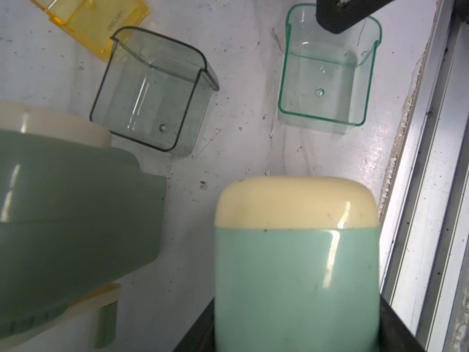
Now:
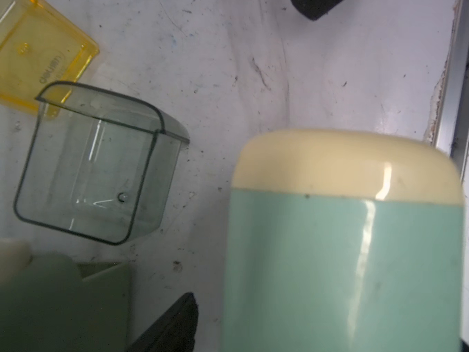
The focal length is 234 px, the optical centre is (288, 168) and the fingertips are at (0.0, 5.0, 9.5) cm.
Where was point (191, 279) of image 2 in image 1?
[213, 196]
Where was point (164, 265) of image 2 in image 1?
[192, 183]
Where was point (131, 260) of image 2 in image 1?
[166, 177]
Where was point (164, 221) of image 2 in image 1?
[194, 149]
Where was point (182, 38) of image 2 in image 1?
[217, 7]
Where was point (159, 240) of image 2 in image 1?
[189, 164]
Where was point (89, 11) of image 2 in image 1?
out of view
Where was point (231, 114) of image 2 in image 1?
[253, 71]
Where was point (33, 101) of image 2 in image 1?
[99, 45]
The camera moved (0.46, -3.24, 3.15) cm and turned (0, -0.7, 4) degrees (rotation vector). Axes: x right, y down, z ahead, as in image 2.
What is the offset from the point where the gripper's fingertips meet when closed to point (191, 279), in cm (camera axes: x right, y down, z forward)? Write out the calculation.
In image 1: (213, 196)
Lens distortion: small
Without the rotation = (213, 196) rotated by (0, 0.7, -4) degrees = (218, 201)
Parallax in y = 201 - 279 = -78 px
Pixels from centre = 201 - 168 = 33 px
Depth = (focal length · move down - pixels from centre · move ahead) / parallax = (234 · (-3.24) - 33 · 3.15) / (-78) = (-758.16 - 103.95) / (-78) = -862.11 / (-78) = 11.1 cm
Right of the camera ≈ -4.6 cm
Down from the camera ≈ 4.9 cm
Offset = (right, down, depth) - fingertips = (-4.6, 4.9, 11.1) - (0.0, 5.0, 9.5) = (-4.6, -0.1, 1.6) cm
Would closing now pinch that exact spot? maybe
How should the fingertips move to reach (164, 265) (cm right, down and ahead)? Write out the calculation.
In image 1: (192, 183)
Lens distortion: small
Without the rotation = (192, 183) rotated by (0, 0.7, -4) degrees = (197, 189)
Parallax in y = 189 - 265 = -76 px
Pixels from centre = 189 - 168 = 21 px
Depth = (focal length · move down - pixels from centre · move ahead) / parallax = (234 · (-3.24) - 21 · 3.15) / (-76) = (-758.16 - 66.15) / (-76) = -824.31 / (-76) = 10.8 cm
Right of the camera ≈ -5.8 cm
Down from the camera ≈ 4.2 cm
Offset = (right, down, depth) - fingertips = (-5.8, 4.2, 10.8) - (0.0, 5.0, 9.5) = (-5.8, -0.8, 1.3) cm
Would closing now pinch that exact spot? no
